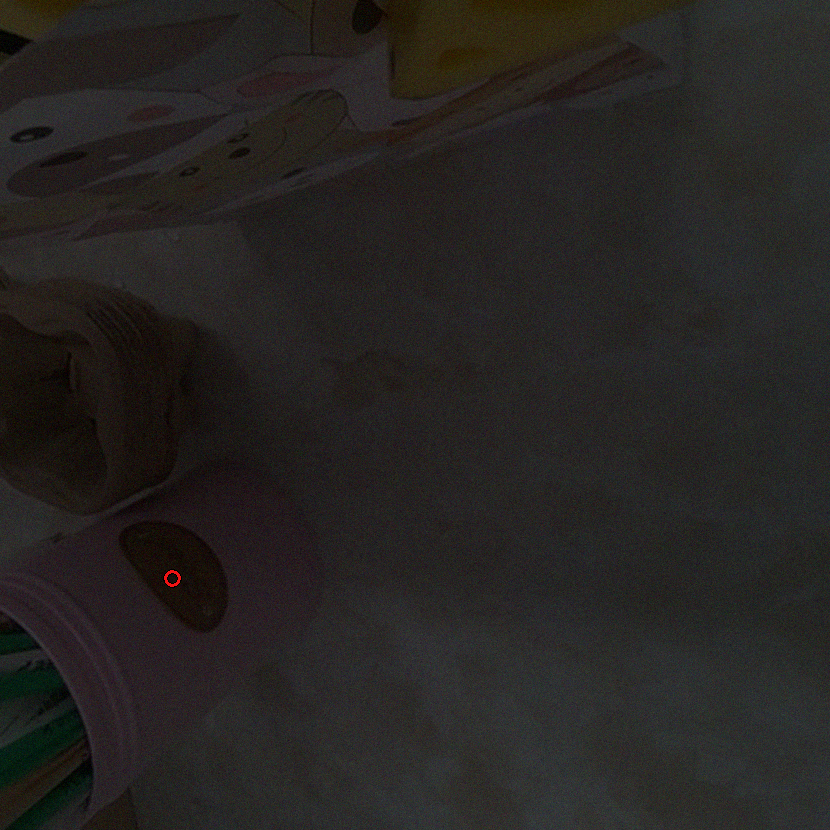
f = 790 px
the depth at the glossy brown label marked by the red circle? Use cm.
33.1
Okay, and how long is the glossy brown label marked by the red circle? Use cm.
5.6
